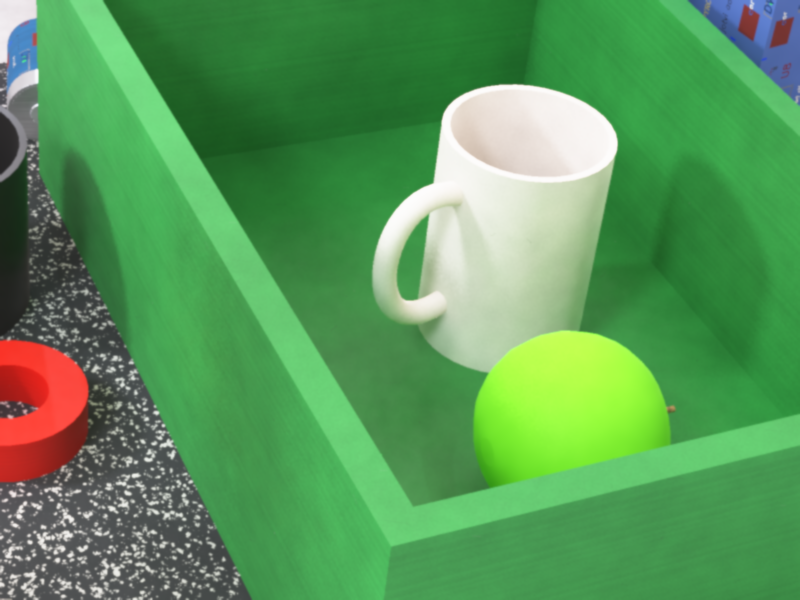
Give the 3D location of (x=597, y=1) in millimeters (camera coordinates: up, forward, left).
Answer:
(138, 876, -92)

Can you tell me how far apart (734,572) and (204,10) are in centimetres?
37.2

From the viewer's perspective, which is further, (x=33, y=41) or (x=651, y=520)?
(x=33, y=41)

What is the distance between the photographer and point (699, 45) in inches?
31.66

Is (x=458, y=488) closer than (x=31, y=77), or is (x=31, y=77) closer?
(x=458, y=488)

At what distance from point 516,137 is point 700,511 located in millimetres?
251

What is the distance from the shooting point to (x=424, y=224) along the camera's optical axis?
87.9 cm

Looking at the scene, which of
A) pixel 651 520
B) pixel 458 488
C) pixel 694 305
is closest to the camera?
pixel 651 520

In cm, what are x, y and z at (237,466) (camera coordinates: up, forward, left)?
(-5.9, 67.4, 5.8)

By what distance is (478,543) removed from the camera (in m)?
0.563

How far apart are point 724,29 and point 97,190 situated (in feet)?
0.940

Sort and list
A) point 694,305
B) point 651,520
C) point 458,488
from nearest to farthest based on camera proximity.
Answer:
point 651,520
point 458,488
point 694,305

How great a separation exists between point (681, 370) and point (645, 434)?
0.132m

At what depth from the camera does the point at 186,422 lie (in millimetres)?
726

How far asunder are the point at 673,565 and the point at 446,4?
0.378m

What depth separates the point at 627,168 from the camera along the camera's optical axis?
34.57 inches

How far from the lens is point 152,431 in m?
0.752

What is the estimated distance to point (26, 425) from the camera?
2.361ft

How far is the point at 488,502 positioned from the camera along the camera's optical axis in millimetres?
566

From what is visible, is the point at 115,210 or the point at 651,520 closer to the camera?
the point at 651,520

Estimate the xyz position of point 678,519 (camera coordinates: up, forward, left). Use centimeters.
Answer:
(-6.9, 59.8, -8.8)

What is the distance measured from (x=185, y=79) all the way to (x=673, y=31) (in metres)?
0.224

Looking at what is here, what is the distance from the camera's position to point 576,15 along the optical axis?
89.6 centimetres
